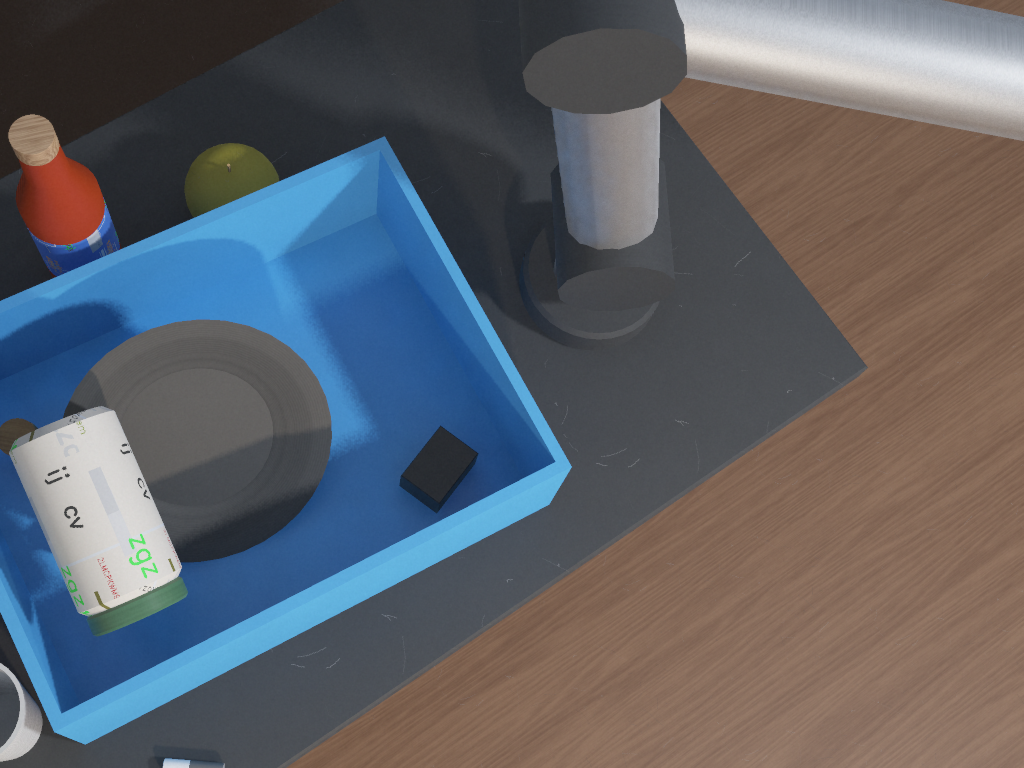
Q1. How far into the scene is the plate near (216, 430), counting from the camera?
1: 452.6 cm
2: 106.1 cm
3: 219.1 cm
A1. 2

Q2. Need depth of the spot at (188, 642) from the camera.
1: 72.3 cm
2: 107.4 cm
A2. 2

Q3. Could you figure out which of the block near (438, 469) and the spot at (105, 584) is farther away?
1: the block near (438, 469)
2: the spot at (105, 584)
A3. 1

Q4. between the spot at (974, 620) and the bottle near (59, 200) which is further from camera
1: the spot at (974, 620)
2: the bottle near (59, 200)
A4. 1

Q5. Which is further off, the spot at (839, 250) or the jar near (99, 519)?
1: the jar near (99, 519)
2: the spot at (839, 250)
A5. 2

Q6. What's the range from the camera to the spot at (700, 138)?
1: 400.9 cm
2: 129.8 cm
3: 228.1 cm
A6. 3

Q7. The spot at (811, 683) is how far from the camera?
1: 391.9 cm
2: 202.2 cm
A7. 2

